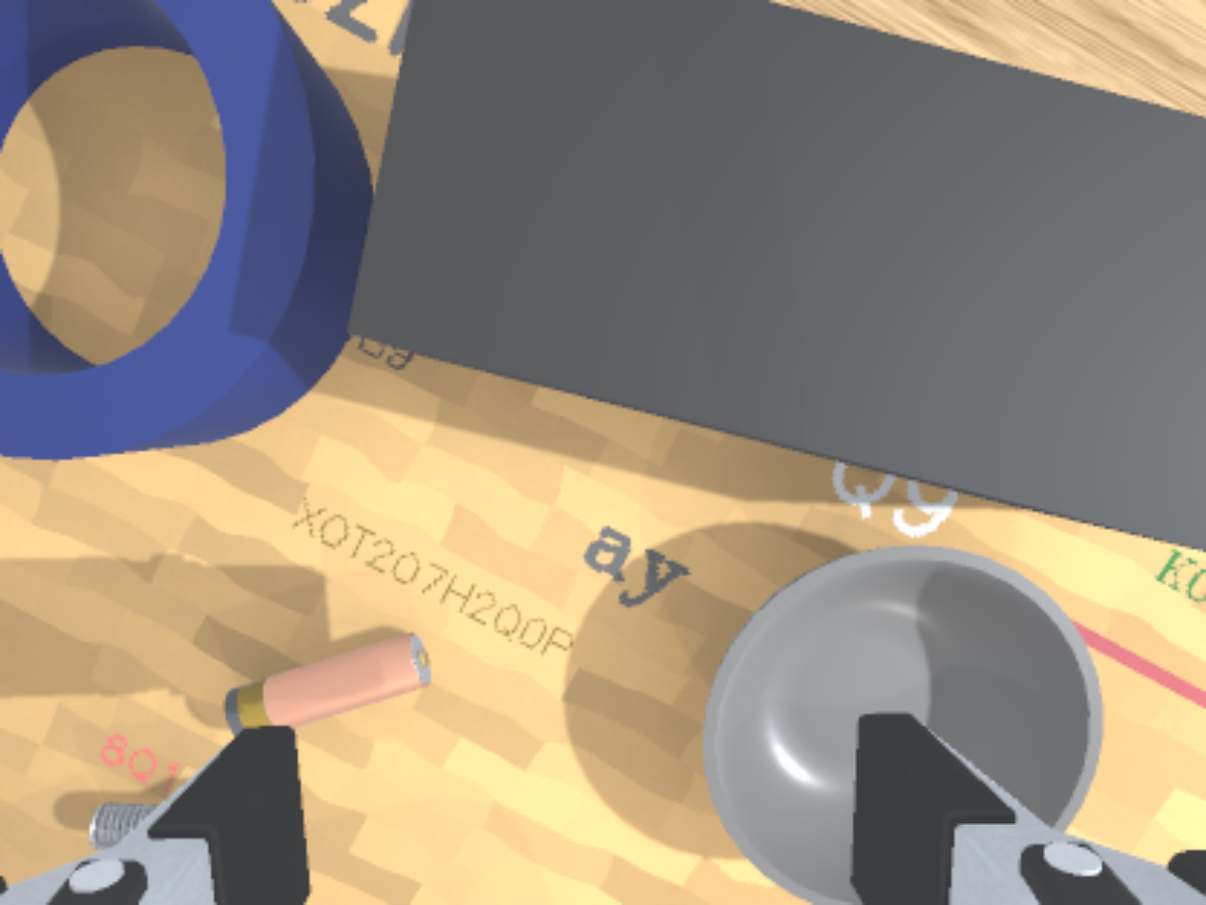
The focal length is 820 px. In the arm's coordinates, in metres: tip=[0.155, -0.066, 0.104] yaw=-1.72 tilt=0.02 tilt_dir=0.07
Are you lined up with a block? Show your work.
Block: pixel (848, 252)
Spot straight below the gripper: (573, 625)
Gap right in the image ≈ 0.044 m
Gap up in the image ≈ 0.078 m
Image right, in the arm's axes = (cos(yaw), sin(yaw)) = (cos(-1.72), sin(-1.72)) = (-0.149, -0.989)
Image up, in the arm's axes = (-sin(yaw), cos(yaw)) = (0.989, -0.149)
Move = gap right × image right + gap up × image up = 0.044 × (-0.149, -0.989) + 0.078 × (0.989, -0.149) = (0.071, -0.055) m
Goal = tip + move = (0.155, -0.066) + (0.071, -0.055) = (0.226, -0.121) m
Length of the move = √(0.071² + (-0.055)²) = 0.090 m
Lined up (within 0.02 m)? 0.090 ≥ 0.02, so no
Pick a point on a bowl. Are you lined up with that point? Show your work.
Bowl: pixel (892, 657)
Spot straight below the gripper: (573, 625)
Gap right in the image ≈ 0.080 m
Gap up in the image ≈ -0.009 m
Image right, in the arm's axes = (cos(yaw), sin(yaw)) = (cos(-1.72), sin(-1.72)) = (-0.149, -0.989)
Image up, in the arm's axes = (-sin(yaw), cos(yaw)) = (0.989, -0.149)
Move = gap right × image right + gap up × image up = 0.080 × (-0.149, -0.989) + (-0.009) × (0.989, -0.149) = (-0.021, -0.078) m
Goal = tip + move = (0.155, -0.066) + (-0.021, -0.078) = (0.134, -0.144) m
Length of the move = √((-0.021)² + (-0.078)²) = 0.081 m
Lined up (within 0.02 m)? 0.081 ≥ 0.02, so no
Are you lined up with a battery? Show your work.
Battery: pixel (331, 686)
Spot straight below the gripper: (573, 625)
Gap right in the image ≈ -0.060 m
Gap up in the image ≈ -0.011 m
Image right, in the arm's axes = (cos(yaw), sin(yaw)) = (cos(-1.72), sin(-1.72)) = (-0.149, -0.989)
Image up, in the arm's axes = (-sin(yaw), cos(yaw)) = (0.989, -0.149)
Move = gap right × image right + gap up × image up = -0.060 × (-0.149, -0.989) + (-0.011) × (0.989, -0.149) = (-0.002, 0.061) m
Goal = tip + move = (0.155, -0.066) + (-0.002, 0.061) = (0.153, -0.005) m
Length of the move = √((-0.002)² + 0.061²) = 0.061 m
Lined up (within 0.02 m)? 0.061 ≥ 0.02, so no
